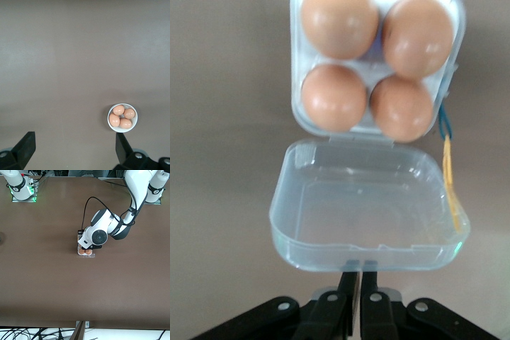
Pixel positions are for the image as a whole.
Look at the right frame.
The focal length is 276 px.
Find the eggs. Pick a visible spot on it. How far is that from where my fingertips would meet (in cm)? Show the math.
Where the fingertips would meet: at (361, 277), depth: about 16.4 cm
Eggs: at (335, 96), depth: about 16.1 cm
Ahead = object depth - fingertip depth = 16.1 - 16.4 = -0.3 cm
Right of the fingertips: about -1.5 cm
Down from the fingertips: about -10.7 cm
Total distance = sqrt(ahead^2 + right^2 + down^2) = sqrt((-0.3)^2 + (-1.5)^2 + (-10.7)^2) = 10.8 cm
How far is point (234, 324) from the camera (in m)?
0.098
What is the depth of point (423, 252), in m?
0.148
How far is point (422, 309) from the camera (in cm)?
10.7
